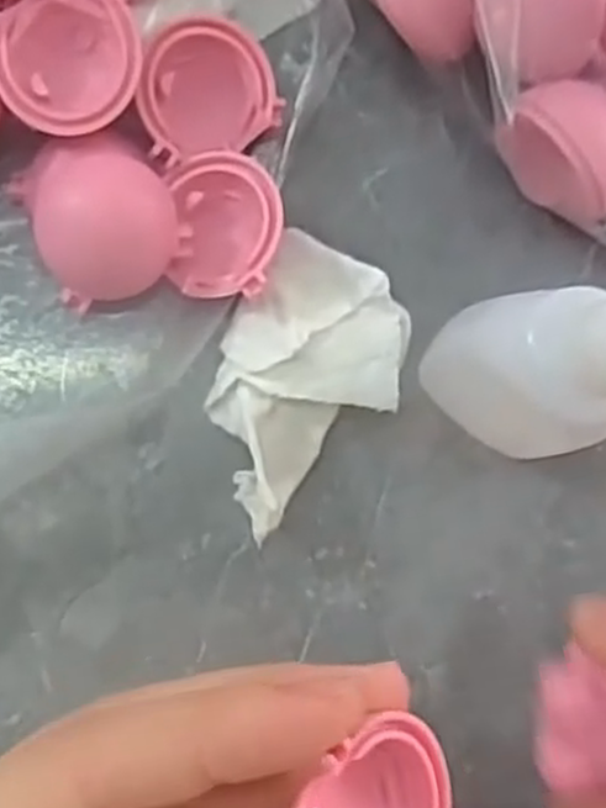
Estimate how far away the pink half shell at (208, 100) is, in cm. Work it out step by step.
Edge pixels: (200, 14), (200, 155)
Actual span ≈ 3.0 cm
Span in pixels = 155 - 14 = 141 px
Focal length ≈ 950 px
Distance from the camera = focal length × actual span / span in pixels = 950 × 3.0 / 141 = 20.2 cm
